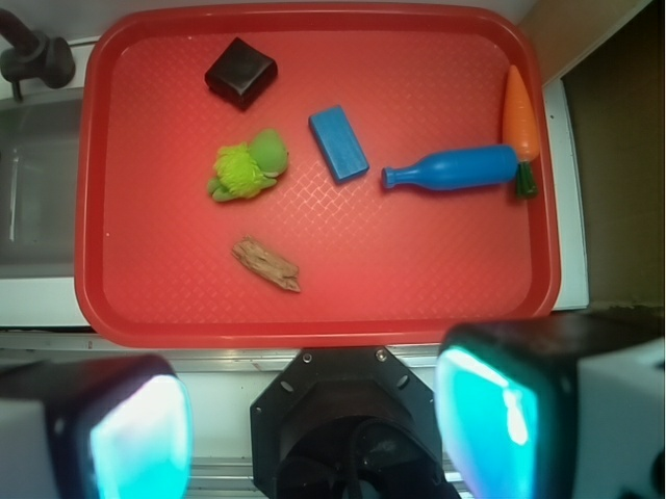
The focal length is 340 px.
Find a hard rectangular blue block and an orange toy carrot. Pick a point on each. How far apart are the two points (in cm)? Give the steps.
Hard rectangular blue block: pixel (339, 145), depth ≈ 27.9 cm
Orange toy carrot: pixel (519, 116), depth ≈ 28.3 cm
Offset in the image plane ≈ 15.8 cm
Depth offset = 28.3 - 27.9 = 0.4 cm
Distance = √(offset in the image plane² + depth offset²) = √(15.8² + 0.4²) = 15.8 cm
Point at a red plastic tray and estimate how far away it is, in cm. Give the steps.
Location: (438, 270)
Opposite edges: (79, 177), (551, 172)
Span in pixels = √((551 - 79)² + (177 - 172)²) = 472 px
True span ≈ 40.0 cm
Distance from the camera = focal length × true span / span in pixels = 340 × 40.0 / 472 = 28.8 cm
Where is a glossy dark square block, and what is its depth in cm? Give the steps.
Location: (240, 72)
Opposite edges: (222, 97), (260, 52)
Span in pixels = √((260 - 222)² + (97 - 52)²) = 59 px
True span ≈ 4.9 cm
Distance from the camera = focal length × true span / span in pixels = 340 × 4.9 / 59 = 28.2 cm
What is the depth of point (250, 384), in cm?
28.1
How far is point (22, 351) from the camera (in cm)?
27.9
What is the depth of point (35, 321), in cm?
28.3
